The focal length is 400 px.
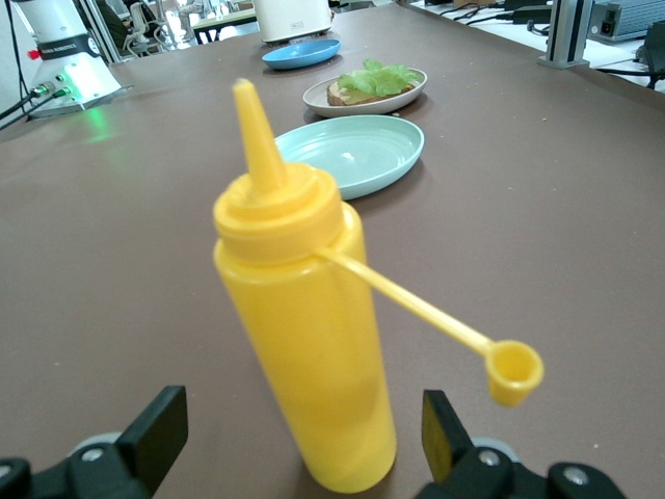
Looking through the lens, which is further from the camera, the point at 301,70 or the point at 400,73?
the point at 301,70

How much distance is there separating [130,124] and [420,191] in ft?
2.19

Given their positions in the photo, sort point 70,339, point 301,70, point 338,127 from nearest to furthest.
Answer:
point 70,339 < point 338,127 < point 301,70

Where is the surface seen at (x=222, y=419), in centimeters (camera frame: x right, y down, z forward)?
(-6.5, 9.7, 23.1)

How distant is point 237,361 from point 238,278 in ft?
0.56

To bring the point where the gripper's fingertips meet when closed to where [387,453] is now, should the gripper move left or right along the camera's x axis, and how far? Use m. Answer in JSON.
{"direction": "right", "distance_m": 0.035}

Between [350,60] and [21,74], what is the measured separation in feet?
2.84

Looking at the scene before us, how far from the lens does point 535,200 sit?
351mm

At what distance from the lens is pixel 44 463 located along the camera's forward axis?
229 mm

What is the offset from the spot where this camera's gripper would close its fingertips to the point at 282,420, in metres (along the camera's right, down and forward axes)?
(-0.019, 0.035, 0.061)

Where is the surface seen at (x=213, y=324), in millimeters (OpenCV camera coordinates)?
(-90, 54, 296)

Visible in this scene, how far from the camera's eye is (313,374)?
5.21 inches

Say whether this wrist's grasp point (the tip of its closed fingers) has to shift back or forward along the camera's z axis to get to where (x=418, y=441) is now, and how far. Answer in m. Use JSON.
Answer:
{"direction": "forward", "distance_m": 0.038}

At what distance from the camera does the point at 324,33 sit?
1.28m

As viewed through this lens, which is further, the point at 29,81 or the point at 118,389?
the point at 29,81

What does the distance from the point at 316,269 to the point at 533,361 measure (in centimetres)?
5.6

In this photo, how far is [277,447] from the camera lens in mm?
212

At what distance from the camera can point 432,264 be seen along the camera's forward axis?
0.31 meters

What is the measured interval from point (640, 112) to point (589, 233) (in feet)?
0.84

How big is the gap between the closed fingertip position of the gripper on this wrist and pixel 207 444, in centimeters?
9.5

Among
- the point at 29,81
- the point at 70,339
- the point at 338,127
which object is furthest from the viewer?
the point at 29,81

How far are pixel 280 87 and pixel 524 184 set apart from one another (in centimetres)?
59.4

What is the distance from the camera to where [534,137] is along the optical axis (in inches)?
17.62

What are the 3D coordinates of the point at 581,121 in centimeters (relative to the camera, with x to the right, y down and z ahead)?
(28.5, -15.1, 46.1)

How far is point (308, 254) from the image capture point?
10.6 centimetres

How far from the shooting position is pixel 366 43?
1.04m
